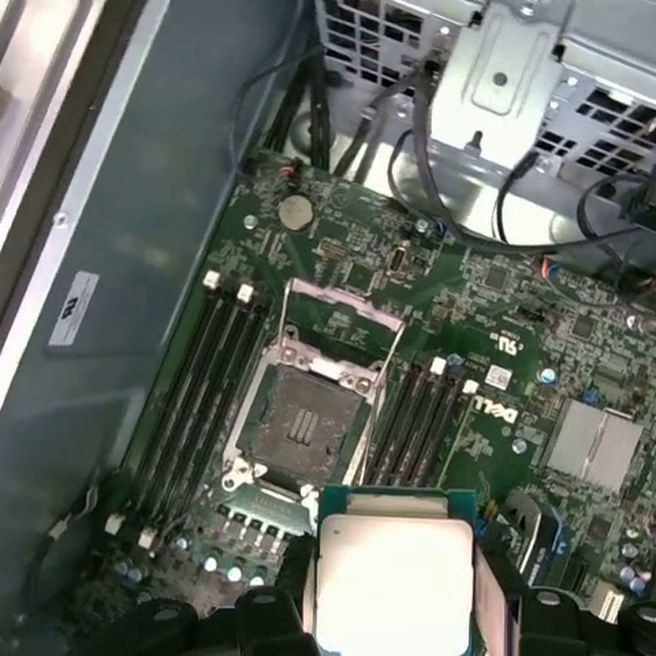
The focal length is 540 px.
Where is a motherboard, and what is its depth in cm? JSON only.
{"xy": [353, 349], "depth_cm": 31.8}
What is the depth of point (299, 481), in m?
0.313
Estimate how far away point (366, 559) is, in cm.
15.0
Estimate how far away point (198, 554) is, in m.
0.315
